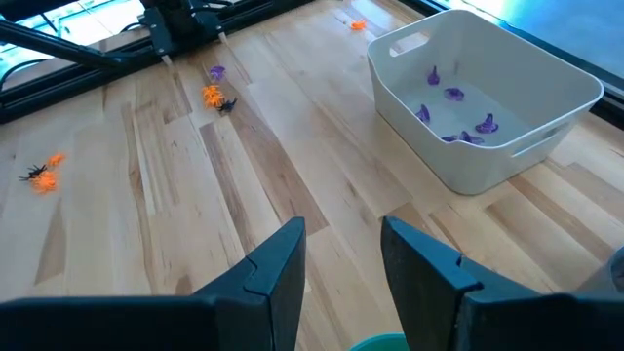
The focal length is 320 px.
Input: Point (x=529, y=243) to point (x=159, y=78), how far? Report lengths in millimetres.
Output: around 570 mm
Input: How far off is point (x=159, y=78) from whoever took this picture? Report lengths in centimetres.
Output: around 53.4 cm
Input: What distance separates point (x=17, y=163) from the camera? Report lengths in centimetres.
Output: around 45.6 cm
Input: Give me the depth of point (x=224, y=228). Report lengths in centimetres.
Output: around 33.6 cm
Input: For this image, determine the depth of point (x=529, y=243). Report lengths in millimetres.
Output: around 279 mm
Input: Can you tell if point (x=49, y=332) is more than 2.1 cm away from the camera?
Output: yep
